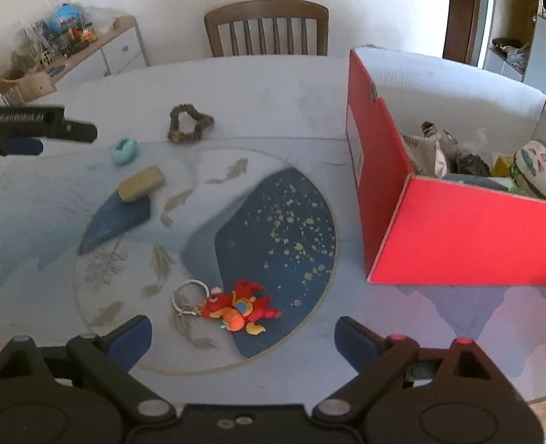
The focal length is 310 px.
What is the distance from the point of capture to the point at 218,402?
0.579ft

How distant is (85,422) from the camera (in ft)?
0.134

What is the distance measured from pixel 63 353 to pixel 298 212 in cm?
23.3

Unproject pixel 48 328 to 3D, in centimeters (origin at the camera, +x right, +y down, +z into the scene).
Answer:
(-20.2, 9.3, 20.9)

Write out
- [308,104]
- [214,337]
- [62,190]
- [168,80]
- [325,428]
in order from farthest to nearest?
[168,80] → [308,104] → [62,190] → [214,337] → [325,428]

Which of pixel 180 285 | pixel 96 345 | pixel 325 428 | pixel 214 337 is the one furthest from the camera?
pixel 180 285

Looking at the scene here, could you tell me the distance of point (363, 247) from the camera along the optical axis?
9.96 inches

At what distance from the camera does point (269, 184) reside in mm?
308

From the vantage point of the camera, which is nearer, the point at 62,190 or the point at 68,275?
the point at 68,275

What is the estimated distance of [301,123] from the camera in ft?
1.245

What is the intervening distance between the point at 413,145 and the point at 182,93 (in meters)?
0.372

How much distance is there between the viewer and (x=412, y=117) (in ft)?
1.083

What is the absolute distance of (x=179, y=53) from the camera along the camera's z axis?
116.2 cm

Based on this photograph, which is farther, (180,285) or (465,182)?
(180,285)

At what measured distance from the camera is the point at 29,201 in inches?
12.91

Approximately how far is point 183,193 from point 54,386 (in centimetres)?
27.1

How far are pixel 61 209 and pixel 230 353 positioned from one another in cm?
27.6

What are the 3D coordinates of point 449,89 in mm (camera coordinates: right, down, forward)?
(210, -159, 294)

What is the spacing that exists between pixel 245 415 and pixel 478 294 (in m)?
0.246

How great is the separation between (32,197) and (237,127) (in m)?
0.306

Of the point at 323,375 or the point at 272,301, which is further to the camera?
the point at 272,301

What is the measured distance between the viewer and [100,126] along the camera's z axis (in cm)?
43.2

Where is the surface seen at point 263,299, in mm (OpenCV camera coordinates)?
(-7, 55, 212)
